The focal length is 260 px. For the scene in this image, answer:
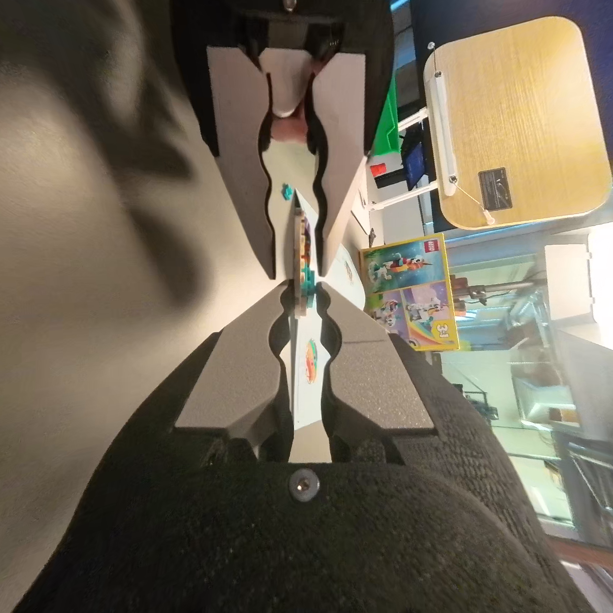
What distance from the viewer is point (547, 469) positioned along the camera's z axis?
4575 mm

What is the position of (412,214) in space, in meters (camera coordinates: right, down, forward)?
(1.703, -1.482, 4.138)

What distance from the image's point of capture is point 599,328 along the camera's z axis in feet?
1.799

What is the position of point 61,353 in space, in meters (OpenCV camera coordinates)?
(-0.091, 0.017, 0.095)

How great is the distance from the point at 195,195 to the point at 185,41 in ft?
0.229

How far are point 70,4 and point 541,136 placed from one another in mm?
585

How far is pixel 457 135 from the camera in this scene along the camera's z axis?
17.23 inches

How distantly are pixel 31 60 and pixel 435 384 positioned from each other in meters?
0.185

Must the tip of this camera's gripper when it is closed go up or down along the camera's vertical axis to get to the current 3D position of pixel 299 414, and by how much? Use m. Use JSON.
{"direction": "down", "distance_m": 0.112}

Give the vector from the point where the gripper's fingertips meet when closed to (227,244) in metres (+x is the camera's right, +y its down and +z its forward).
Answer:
(-0.055, -0.030, 0.027)

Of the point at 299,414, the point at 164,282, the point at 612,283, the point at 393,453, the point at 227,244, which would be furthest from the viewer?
the point at 612,283

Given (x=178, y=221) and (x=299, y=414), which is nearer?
(x=178, y=221)

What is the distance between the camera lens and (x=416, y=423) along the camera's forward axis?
0.214 feet

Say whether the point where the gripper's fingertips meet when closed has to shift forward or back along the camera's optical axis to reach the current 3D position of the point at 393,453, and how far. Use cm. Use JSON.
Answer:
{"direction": "back", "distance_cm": 9.2}

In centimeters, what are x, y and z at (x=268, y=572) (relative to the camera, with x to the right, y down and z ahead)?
(-0.6, 4.1, 4.0)

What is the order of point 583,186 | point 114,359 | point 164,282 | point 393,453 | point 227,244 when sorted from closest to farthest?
point 393,453
point 114,359
point 164,282
point 227,244
point 583,186

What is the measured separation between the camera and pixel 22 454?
0.275ft

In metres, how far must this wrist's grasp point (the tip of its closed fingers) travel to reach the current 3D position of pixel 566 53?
0.637

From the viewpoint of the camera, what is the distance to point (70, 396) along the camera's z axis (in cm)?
9.6

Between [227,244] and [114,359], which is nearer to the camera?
[114,359]

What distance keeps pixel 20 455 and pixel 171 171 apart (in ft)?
0.461

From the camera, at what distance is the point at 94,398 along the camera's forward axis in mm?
103

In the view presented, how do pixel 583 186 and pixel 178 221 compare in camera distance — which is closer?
pixel 178 221

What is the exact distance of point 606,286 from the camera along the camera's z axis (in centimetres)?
53.6

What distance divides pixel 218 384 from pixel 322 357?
0.220 m

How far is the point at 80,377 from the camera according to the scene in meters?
0.100

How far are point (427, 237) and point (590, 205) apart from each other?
0.234m
